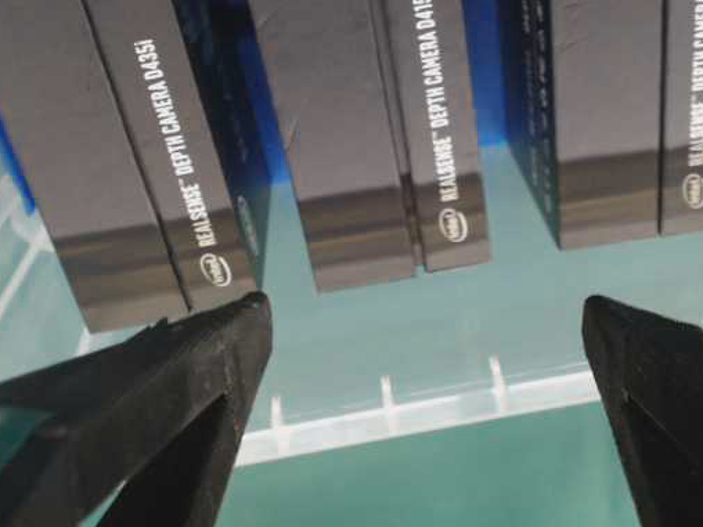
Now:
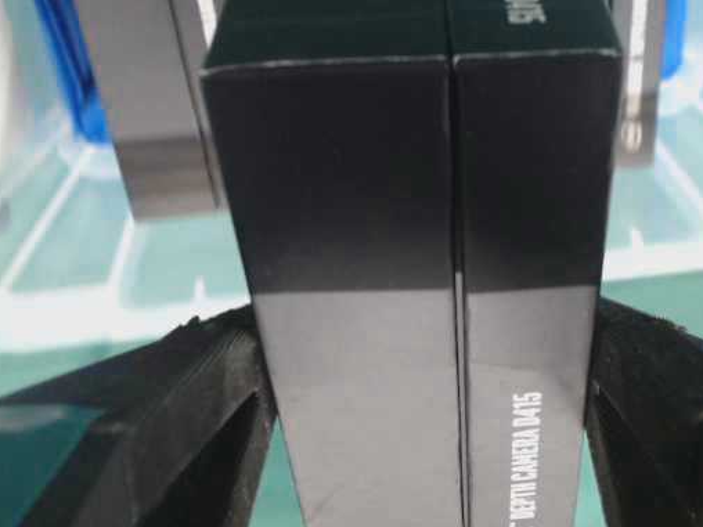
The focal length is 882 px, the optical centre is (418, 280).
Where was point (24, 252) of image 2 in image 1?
out of view
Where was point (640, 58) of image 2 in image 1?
out of view
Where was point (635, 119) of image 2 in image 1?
[700, 169]
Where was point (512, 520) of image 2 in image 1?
out of view
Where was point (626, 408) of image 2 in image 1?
on the gripper
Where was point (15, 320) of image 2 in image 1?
out of view
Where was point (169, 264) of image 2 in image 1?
hidden
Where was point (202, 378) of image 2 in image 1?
on the gripper
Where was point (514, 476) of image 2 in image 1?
out of view
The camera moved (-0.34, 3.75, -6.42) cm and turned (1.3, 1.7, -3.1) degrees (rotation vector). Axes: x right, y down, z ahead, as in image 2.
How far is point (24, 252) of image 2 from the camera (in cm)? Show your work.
In image 1: out of view, so can't triangulate
Depth by eye ≈ 31.9 cm
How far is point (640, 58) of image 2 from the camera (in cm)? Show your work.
In image 1: out of view, so can't triangulate
Depth by eye ≈ 32.1 cm
